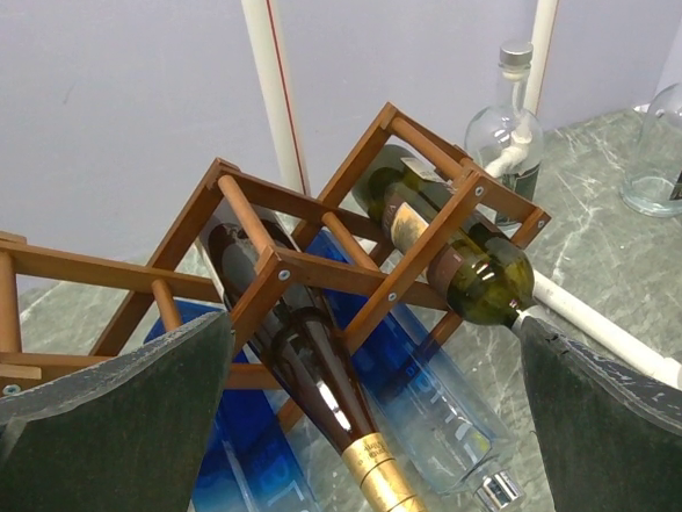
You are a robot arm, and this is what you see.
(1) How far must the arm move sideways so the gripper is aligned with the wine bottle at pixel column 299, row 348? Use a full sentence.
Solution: The left/right displacement of the wine bottle at pixel column 299, row 348 relative to the tool tip is 6.3 cm left.
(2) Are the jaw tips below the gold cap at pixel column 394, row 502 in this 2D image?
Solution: No.
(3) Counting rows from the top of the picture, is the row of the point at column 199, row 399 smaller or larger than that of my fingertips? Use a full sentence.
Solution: The row number is larger for the point at column 199, row 399.
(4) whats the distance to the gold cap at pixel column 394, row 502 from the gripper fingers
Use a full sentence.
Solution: The gold cap at pixel column 394, row 502 is located 18.8 cm from the end effector's fingertips.
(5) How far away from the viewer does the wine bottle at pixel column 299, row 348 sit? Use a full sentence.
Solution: Relative to the camera, the wine bottle at pixel column 299, row 348 sits at a depth of 35.7 cm.
